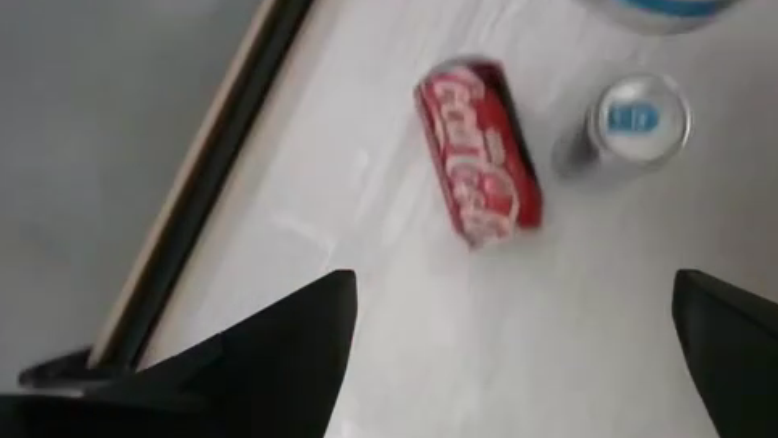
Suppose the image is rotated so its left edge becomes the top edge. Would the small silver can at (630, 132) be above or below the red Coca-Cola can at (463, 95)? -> Below
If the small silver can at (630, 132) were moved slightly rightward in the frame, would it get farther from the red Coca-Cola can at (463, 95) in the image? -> Yes
